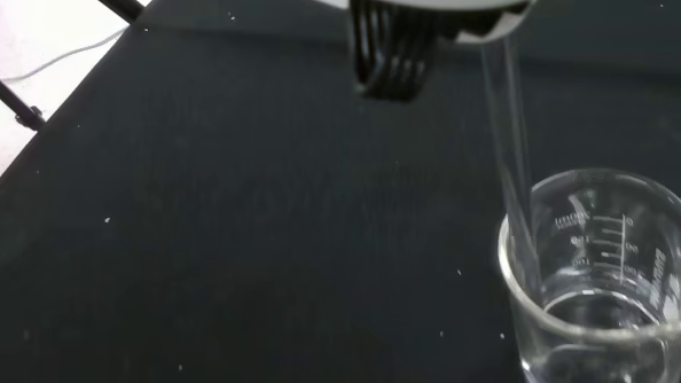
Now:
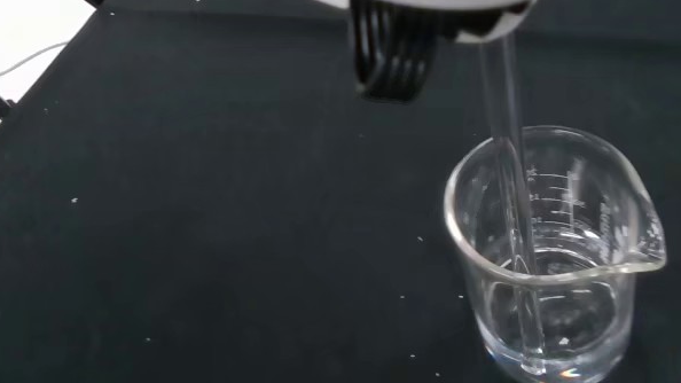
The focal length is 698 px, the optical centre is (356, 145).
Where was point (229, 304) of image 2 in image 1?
[263, 333]
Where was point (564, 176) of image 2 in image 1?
[619, 220]
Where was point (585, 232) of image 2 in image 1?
[635, 276]
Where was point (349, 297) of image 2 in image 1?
[385, 331]
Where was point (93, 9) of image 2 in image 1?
[127, 24]
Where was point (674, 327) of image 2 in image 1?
out of view
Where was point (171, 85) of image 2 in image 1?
[204, 104]
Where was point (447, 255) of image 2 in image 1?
[487, 291]
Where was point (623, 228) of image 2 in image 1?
[678, 276]
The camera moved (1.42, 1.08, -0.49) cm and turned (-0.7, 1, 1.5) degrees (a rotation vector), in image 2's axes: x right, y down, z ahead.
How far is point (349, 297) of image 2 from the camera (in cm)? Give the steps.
Same point in image 1: (385, 331)
Lens distortion: small
Corrected for the turn = (385, 331) rotated by (0.7, -1, -1.5) degrees = (377, 321)
Disparity in x = 377 − 349 = 28 px
Pixels from centre = 377 − 356 = 21 px
Depth = (focal length × move right − pixels from centre × move ahead) ÷ disparity = (698 × 1.42 − 21 × (-0.49)) ÷ 28 = (991.16 − (-10.29)) ÷ 28 = 1001.45 ÷ 28 = 35.8 cm
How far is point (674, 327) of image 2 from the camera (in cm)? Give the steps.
Same point in image 1: out of view, so can't triangulate
Depth by eye ≈ 30.3 cm
